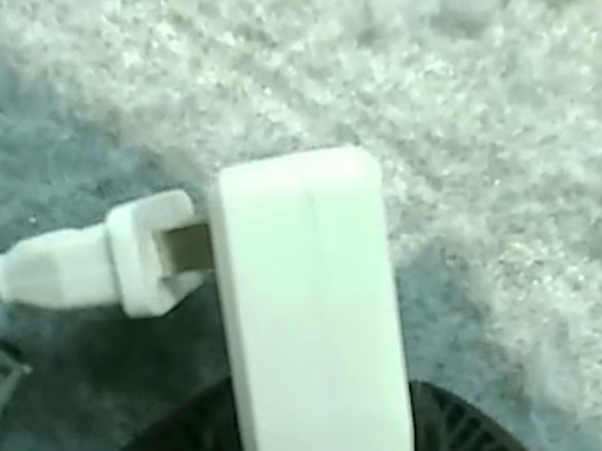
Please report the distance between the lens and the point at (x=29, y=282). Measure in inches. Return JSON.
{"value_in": 4.3}
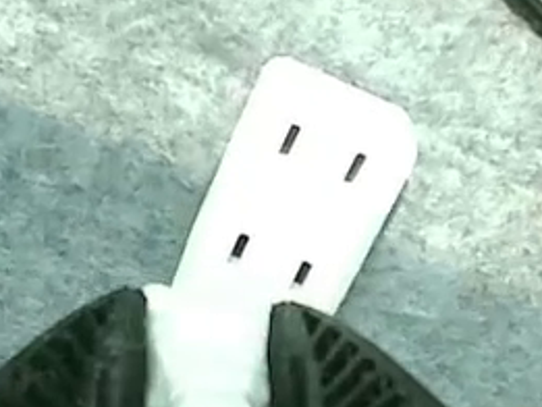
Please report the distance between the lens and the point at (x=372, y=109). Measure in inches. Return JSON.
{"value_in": 6.9}
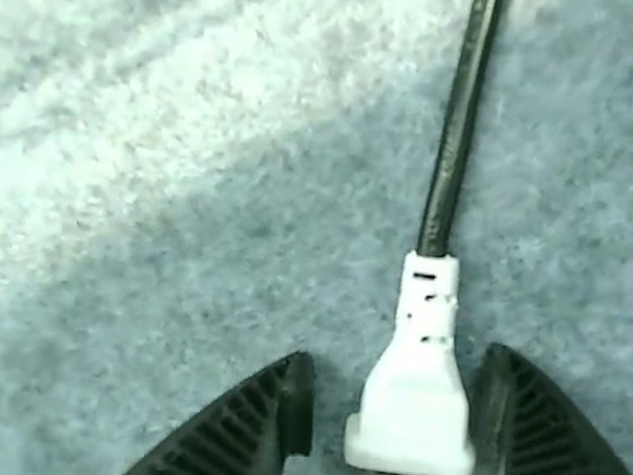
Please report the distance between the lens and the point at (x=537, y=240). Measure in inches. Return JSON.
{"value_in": 5.0}
